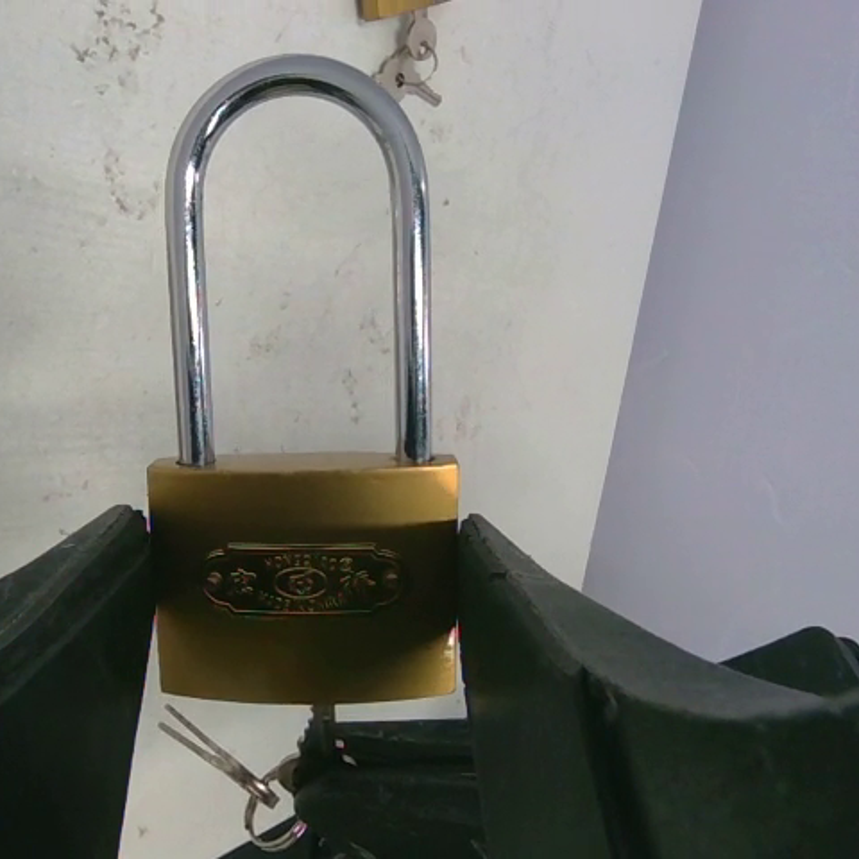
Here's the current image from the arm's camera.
[request] Can u tell how long the padlock @ column 303, row 537 is
Report lengths in centimeters.
[reply] 11.1
[request] What's the grasp width for the padlock @ column 303, row 537 (centimeters)?
[reply] 4.4
[request] What is the Euclidean distance between the shackle @ column 283, row 76 and the padlock @ column 303, row 537 (centimeters)?
[reply] 7.8
